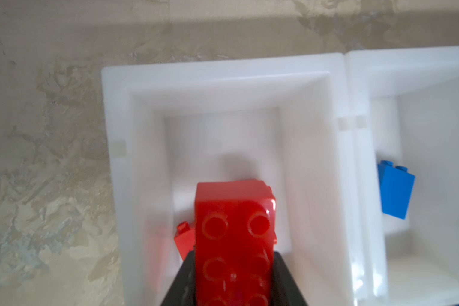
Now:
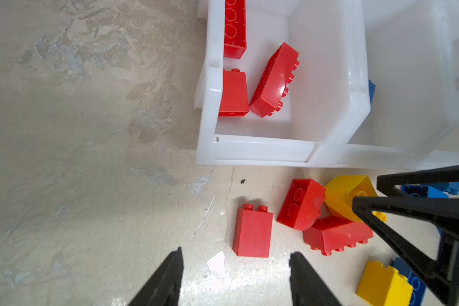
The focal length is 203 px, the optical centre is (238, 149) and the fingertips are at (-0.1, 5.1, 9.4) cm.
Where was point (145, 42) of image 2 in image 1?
[99, 206]
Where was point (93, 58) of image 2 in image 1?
[47, 245]
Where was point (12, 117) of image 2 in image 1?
out of view
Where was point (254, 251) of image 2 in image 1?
out of view
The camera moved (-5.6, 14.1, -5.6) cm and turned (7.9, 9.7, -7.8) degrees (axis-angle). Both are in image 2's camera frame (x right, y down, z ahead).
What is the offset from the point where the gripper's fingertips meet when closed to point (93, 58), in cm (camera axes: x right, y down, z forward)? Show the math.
Same point in image 1: (47, 245)
Lens distortion: small
With the camera's turn undone = (47, 245) rotated by (-7.9, -9.7, 7.8) degrees = (-71, 270)
Disparity in y = 270 - 58 = 212 px
Pixels from centre = 270 - 149 = 121 px
Depth = (focal length × move down - pixels from centre × move ahead) / disparity = (203 × 14.1 - 121 × (-5.6)) / 212 = (2862.3 - (-677.6)) / 212 = 3539.9 / 212 = 16.7 cm
Right of the camera ≈ -11.9 cm
Down from the camera ≈ -7.0 cm
Offset = (right, down, depth) - fingertips = (-11.9, -7.0, 16.7) - (-0.1, 5.1, 9.4) = (-11.8, -12.1, 7.3) cm
Would the fingertips close on that exact spot? no
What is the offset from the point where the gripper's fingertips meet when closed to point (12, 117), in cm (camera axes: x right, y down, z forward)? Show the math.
Same point in image 1: out of view, so can't triangulate
Depth ≈ 15.4 cm
Right of the camera = (x - centre x) × depth / focal length = (12 - 238) × 15.4 / 203 = -17.1 cm
Down from the camera = (y - centre y) × depth / focal length = (117 - 149) × 15.4 / 203 = -2.4 cm
Offset = (right, down, depth) - fingertips = (-17.1, -2.4, 15.4) - (-0.1, 5.1, 9.4) = (-17.0, -7.5, 6.0) cm
Would the fingertips close on that exact spot? no
